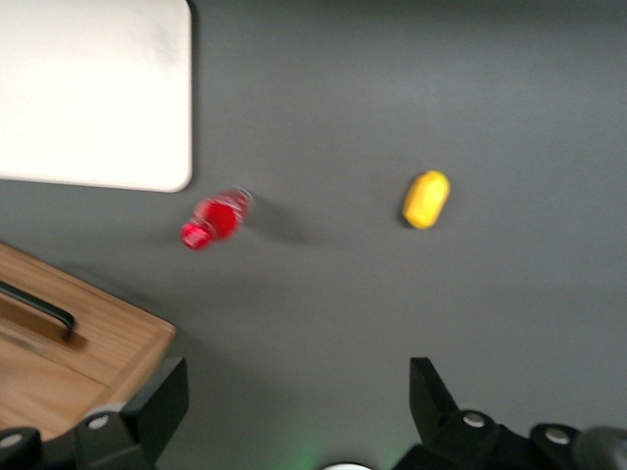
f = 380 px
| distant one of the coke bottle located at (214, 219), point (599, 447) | The coke bottle located at (214, 219) |
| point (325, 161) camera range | 539 mm |
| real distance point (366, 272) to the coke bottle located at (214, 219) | 260 mm |
